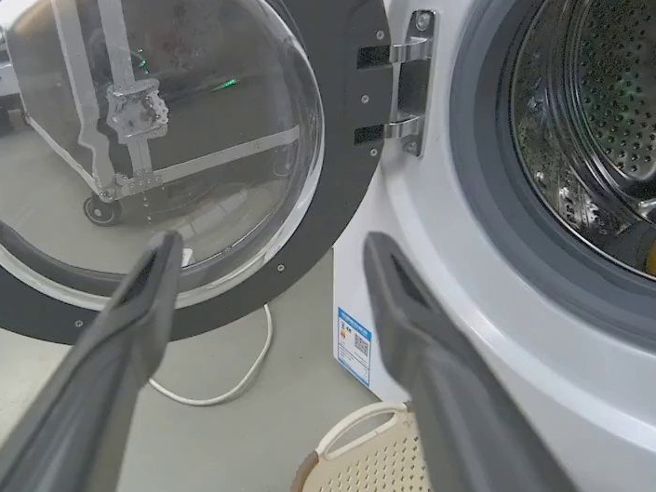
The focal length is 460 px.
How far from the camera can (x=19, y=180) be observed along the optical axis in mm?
310

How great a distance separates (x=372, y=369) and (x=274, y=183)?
1.326ft

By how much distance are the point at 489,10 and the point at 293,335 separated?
2.021 feet

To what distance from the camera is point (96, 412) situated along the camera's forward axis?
6.6 cm

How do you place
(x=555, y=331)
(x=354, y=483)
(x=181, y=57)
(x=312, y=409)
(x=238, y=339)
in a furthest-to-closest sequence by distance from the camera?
1. (x=238, y=339)
2. (x=312, y=409)
3. (x=354, y=483)
4. (x=555, y=331)
5. (x=181, y=57)

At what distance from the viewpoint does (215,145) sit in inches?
13.18

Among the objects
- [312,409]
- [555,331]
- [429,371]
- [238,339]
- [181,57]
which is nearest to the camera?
[429,371]

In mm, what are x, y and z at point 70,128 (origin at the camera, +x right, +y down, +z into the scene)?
(-186, -85, 304)

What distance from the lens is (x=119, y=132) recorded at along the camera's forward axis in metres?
0.314

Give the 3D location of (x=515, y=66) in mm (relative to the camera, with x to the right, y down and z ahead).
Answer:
(165, -160, 421)

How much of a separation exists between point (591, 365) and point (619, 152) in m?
0.413

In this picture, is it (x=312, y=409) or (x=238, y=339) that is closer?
(x=312, y=409)

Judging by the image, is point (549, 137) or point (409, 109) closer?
point (409, 109)

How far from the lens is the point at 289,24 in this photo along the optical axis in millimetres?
357

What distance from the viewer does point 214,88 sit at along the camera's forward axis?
1.032 feet

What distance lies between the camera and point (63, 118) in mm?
300

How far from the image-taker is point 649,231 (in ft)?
2.055

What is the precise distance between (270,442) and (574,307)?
438mm

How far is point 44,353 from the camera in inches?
30.46

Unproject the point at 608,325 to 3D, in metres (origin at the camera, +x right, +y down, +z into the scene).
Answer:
(0.227, 0.064, 0.408)

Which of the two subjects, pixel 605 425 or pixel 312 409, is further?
pixel 312 409

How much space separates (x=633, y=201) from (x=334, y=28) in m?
0.563

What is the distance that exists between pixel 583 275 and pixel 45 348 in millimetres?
842
